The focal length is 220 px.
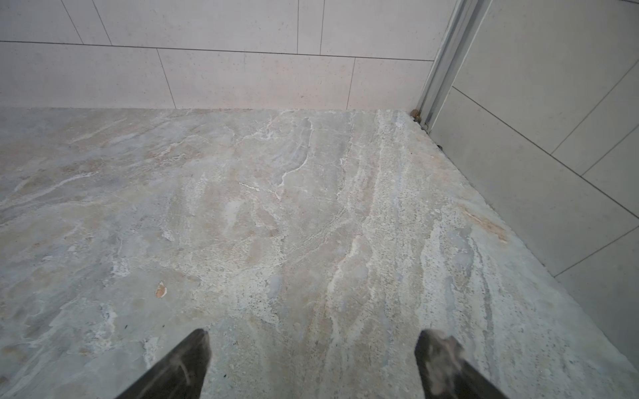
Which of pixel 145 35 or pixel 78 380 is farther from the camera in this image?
pixel 145 35

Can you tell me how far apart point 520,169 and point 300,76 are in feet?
1.139

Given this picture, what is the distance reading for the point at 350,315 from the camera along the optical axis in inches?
6.82

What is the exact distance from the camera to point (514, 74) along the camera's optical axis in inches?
11.68

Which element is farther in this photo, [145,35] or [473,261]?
[145,35]

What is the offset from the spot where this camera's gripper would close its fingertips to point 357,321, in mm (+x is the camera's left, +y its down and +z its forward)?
(-39, 25, 76)

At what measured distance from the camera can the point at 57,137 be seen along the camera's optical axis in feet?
0.977

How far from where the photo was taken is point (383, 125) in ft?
1.247

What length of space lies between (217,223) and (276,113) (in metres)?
0.233

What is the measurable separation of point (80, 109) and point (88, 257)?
1.104ft

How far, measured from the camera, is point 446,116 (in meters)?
0.407

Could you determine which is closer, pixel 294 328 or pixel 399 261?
pixel 294 328

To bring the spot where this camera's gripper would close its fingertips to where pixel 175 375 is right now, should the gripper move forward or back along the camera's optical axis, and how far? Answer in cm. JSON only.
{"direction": "back", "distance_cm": 2.0}

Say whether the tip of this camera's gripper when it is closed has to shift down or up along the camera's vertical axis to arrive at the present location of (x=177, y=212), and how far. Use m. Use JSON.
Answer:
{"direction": "up", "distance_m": 0.053}

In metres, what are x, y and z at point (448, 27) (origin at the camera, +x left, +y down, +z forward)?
(-0.224, -0.280, 0.358)

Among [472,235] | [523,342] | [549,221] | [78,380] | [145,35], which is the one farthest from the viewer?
[145,35]

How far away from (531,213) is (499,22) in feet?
0.821

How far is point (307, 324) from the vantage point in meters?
0.167

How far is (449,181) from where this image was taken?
0.957 feet

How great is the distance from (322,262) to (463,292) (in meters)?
0.123

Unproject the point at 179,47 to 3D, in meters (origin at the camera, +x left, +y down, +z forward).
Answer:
(0.195, -0.238, 0.342)

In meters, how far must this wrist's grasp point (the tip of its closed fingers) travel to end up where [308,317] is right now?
0.079

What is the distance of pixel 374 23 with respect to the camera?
1.143ft

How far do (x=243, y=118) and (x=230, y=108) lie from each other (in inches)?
2.73

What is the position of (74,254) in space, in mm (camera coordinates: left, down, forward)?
(198, 31, 191)

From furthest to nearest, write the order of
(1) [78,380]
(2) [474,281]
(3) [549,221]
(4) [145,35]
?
(4) [145,35], (3) [549,221], (2) [474,281], (1) [78,380]

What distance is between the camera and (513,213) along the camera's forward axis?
304 millimetres
